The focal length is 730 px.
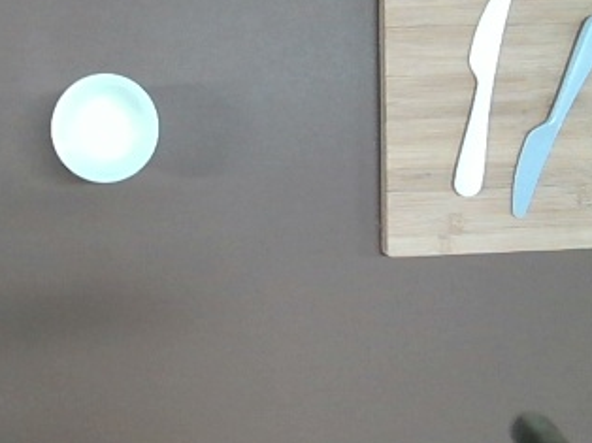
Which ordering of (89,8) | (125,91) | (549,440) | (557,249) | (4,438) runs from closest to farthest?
(549,440), (125,91), (89,8), (4,438), (557,249)

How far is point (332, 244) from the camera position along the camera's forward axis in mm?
617

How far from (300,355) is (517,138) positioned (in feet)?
0.83

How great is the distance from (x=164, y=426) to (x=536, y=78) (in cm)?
42.1

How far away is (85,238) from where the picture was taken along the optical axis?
58.4cm

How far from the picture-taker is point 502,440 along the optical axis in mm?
666

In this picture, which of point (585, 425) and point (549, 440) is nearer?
point (549, 440)

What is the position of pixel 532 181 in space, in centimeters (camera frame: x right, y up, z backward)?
(19.1, 3.3, -62.7)

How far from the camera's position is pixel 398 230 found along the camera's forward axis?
2.017 feet

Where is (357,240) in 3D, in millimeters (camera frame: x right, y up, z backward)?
(49, -15, -620)

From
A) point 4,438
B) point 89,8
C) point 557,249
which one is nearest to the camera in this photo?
point 89,8

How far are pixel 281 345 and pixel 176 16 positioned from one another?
286mm

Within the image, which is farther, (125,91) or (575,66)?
(575,66)

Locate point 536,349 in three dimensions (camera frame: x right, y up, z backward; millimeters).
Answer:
(203, -109, -659)

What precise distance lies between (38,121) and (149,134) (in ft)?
0.38

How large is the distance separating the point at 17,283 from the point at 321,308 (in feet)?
0.83

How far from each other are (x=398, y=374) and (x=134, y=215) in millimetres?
262

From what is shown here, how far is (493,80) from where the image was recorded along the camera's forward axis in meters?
0.61

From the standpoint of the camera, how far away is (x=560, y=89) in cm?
61.8

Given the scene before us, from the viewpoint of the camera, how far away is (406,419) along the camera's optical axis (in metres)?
0.65

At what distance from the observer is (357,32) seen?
59.5 centimetres

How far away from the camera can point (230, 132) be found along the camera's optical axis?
0.59 m

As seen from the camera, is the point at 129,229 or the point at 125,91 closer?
the point at 125,91
